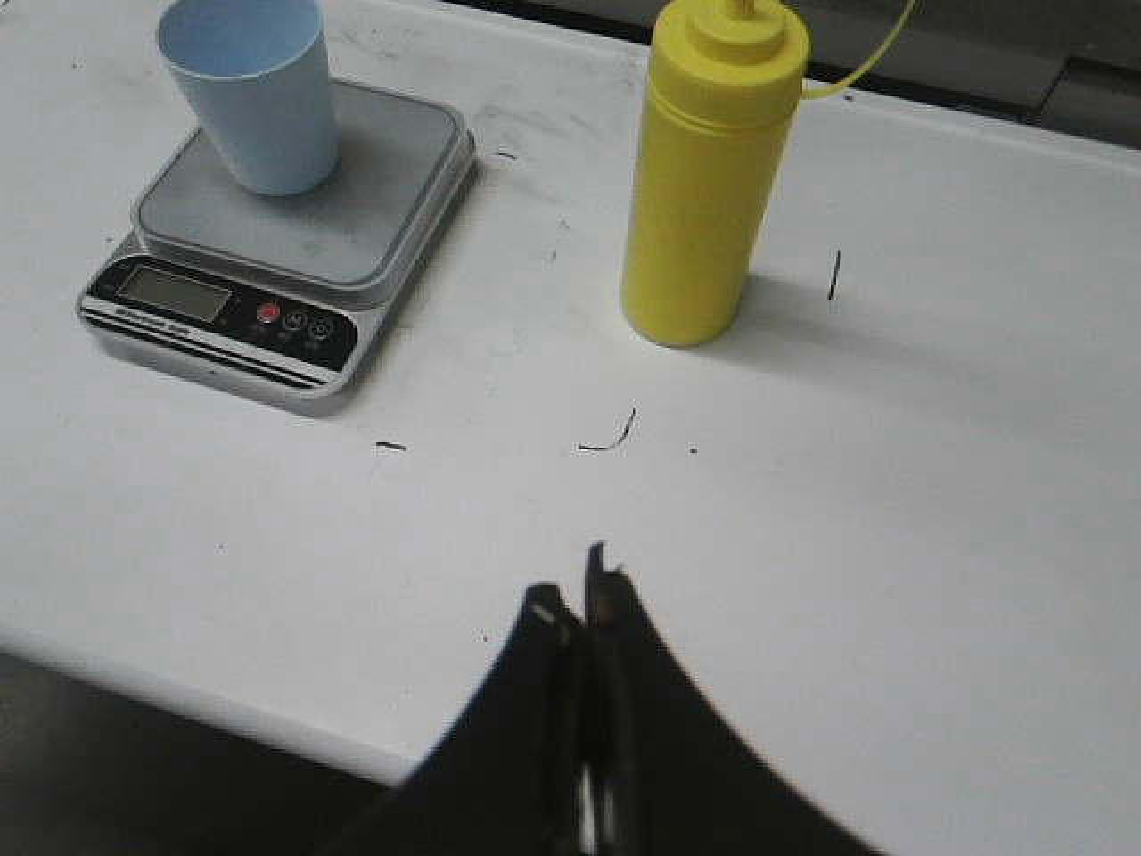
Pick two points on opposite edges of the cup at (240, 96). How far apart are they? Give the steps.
Actual size ~ 6.5 cm
Opposite edges: (189, 104), (330, 83)
Apparent size = sqrt((330 - 189)**2 + (104 - 83)**2) = 143 px
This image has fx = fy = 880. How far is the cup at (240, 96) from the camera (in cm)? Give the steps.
Depth = focal length * actual size / apparent size = 880 * 6.5 / 143 = 40.0 cm
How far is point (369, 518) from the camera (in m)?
0.406
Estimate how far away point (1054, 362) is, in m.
0.466
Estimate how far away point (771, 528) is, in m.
0.409
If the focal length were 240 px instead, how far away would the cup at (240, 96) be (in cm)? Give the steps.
Depth = focal length * actual size / apparent size = 240 * 6.5 / 143 = 10.9 cm
